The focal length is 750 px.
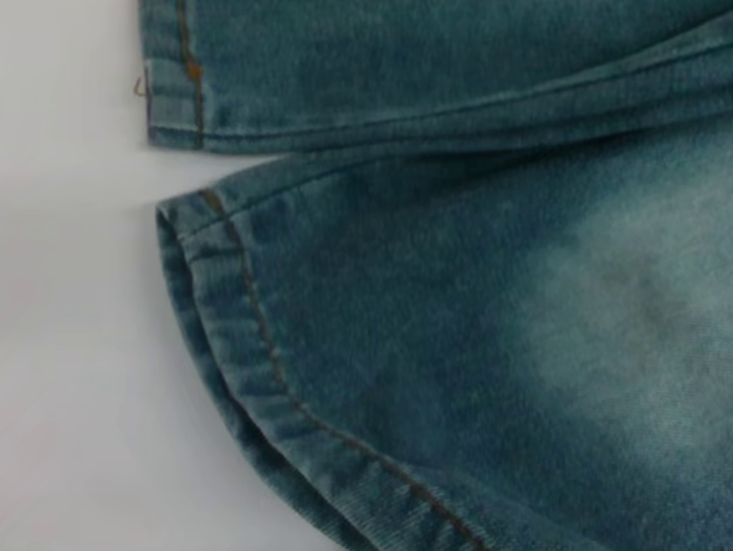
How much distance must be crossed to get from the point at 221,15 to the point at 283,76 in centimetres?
2.9

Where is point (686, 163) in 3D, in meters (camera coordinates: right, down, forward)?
(0.097, -0.034, 0.232)

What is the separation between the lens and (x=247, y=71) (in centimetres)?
24.5

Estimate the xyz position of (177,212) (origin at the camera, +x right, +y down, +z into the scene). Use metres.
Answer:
(-0.057, -0.019, 0.228)

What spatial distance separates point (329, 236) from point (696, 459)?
124 mm

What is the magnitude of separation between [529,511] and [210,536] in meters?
0.09

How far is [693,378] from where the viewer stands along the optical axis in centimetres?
22.4

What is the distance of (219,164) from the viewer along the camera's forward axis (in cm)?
24.1

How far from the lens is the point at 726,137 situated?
0.23 m

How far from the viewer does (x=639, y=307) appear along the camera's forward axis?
229 millimetres

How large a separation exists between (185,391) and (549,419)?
10.9 centimetres

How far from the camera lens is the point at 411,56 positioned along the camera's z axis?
0.24 meters

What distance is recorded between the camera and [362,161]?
0.23 meters

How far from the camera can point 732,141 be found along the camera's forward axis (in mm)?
231

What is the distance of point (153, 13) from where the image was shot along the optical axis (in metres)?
0.25

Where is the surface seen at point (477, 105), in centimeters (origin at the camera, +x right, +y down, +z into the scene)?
(3.2, -5.0, 22.2)

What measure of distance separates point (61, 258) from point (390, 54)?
12.2 cm

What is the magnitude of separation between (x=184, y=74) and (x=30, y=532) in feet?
0.48
